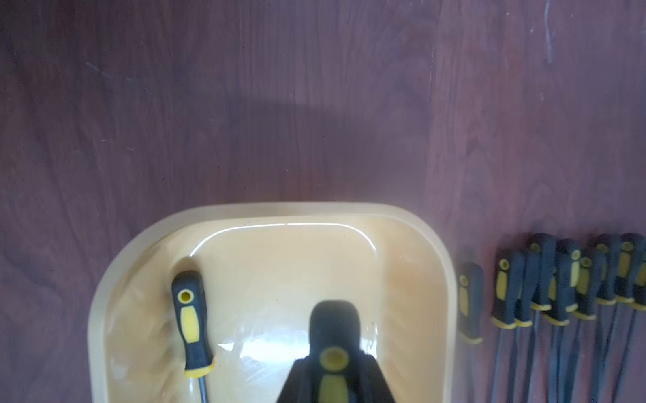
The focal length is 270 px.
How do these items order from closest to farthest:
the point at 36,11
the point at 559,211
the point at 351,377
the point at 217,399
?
the point at 351,377, the point at 36,11, the point at 217,399, the point at 559,211

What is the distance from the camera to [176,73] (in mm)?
164

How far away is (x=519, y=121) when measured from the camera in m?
0.211

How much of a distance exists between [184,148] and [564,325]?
1.121 feet

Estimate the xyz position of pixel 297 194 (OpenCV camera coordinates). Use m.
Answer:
(-0.016, -0.004, 0.182)

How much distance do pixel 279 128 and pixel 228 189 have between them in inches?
1.90

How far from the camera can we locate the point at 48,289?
0.531 ft

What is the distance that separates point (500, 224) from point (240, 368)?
22.3 cm

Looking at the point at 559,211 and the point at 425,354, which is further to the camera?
the point at 559,211

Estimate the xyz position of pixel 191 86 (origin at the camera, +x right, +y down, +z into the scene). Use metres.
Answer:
(-0.077, -0.063, 0.166)

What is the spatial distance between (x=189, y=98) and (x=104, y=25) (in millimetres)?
52

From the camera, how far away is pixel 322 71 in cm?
17.9

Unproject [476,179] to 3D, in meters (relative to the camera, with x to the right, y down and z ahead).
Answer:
(0.121, -0.016, 0.209)

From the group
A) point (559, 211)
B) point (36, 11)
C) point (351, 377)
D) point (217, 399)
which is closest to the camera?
point (351, 377)

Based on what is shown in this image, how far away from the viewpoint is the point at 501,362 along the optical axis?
0.232m

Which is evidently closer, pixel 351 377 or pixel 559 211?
pixel 351 377

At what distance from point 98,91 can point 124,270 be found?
0.351 ft

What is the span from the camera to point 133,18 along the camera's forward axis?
0.519 feet

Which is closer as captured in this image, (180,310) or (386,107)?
(180,310)

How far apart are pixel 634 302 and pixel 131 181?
43.1 centimetres

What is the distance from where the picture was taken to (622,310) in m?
0.253

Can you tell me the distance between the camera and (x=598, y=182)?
23.2 cm

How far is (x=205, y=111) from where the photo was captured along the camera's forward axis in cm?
16.9
